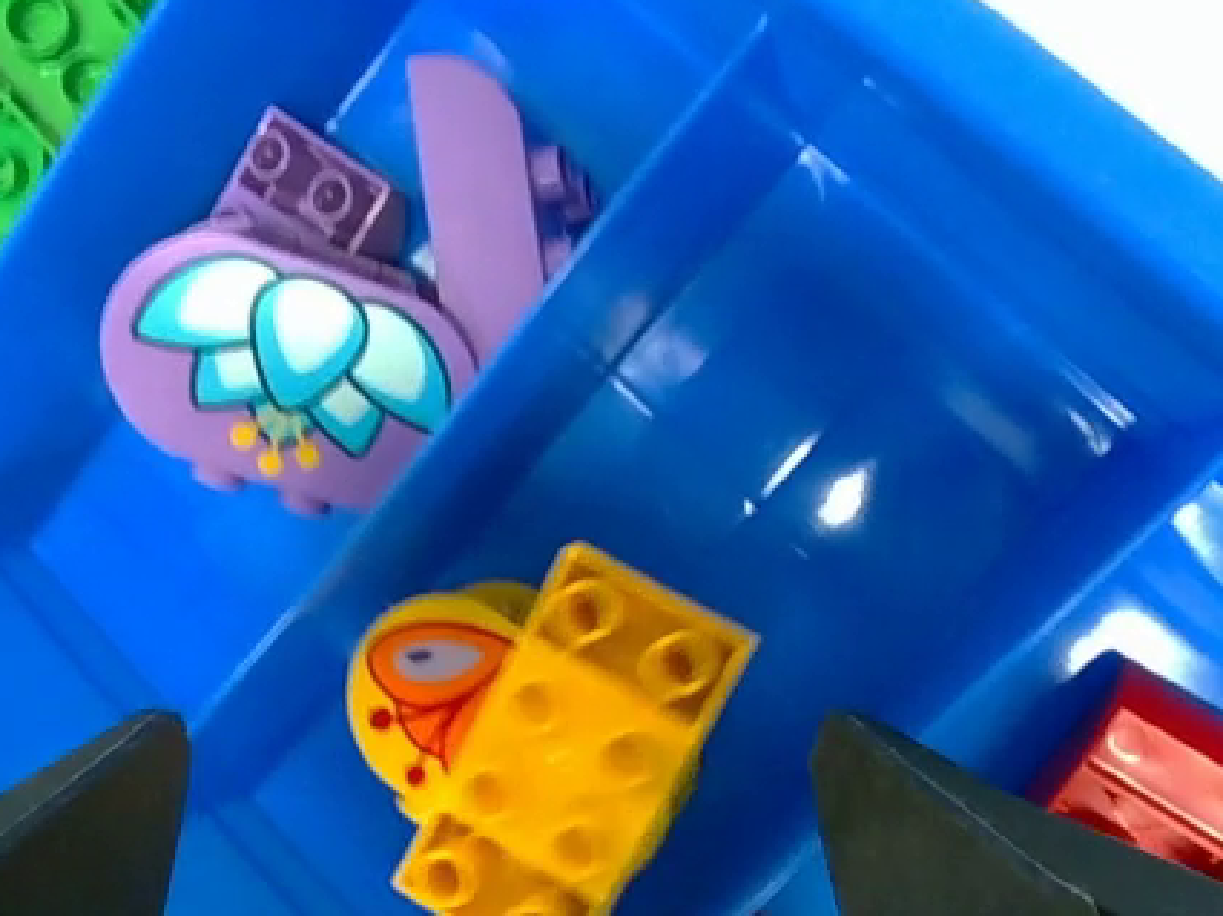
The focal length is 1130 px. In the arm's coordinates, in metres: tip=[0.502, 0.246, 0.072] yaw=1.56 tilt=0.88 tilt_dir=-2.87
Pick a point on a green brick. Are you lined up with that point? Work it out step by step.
Green brick: pixel (27, 12)
Spot straight below the gripper: (564, 705)
Error right in the image ~ -0.117 m
Error up in the image ~ 0.135 m
Image right, in the arm's axes = (cos(yaw), sin(yaw)) = (cos(1.56), sin(1.56)) = (0.011, 1.000)
Image up, in the arm's axes = (-sin(yaw), cos(yaw)) = (-1.000, 0.011)
Move = error right * image right + error up * image up = -0.117 * (0.011, 1.000) + 0.135 * (-1.000, 0.011) = (-0.136, -0.116) m
Target = tip + move = (0.502, 0.246) + (-0.136, -0.116) = (0.366, 0.130) m
Length of the move = sqrt((-0.136)**2 + (-0.116)**2) = 0.179 m
Lined up (within 0.02 m)? 0.179 >= 0.02, so no
